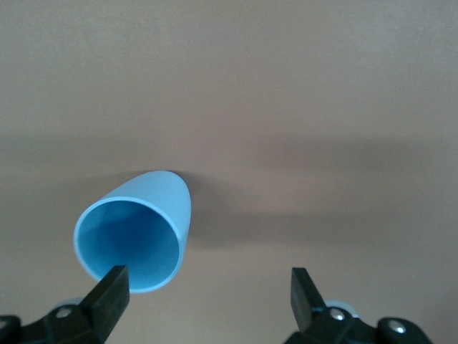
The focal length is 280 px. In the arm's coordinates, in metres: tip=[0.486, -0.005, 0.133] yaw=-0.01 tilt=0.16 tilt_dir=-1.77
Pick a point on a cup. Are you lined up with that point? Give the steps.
Cup: pixel (142, 230)
Spot straight below the gripper: (223, 195)
Error right in the image ~ -0.076 m
Error up in the image ~ -0.022 m
Image right, in the arm's axes = (cos(yaw), sin(yaw)) = (cos(-0.01), sin(-0.01)) = (1.000, -0.010)
Image up, in the arm's axes = (-sin(yaw), cos(yaw)) = (0.010, 1.000)
Move = error right * image right + error up * image up = -0.076 * (1.000, -0.010) + (-0.022) * (0.010, 1.000) = (-0.076, -0.021) m
New position = tip + move = (0.486, -0.005) + (-0.076, -0.021) = (0.410, -0.026) m
Distance to move = sqrt((-0.076)**2 + (-0.021)**2) = 0.079 m
Lined up (within 0.02 m)? 0.079 >= 0.02, so no
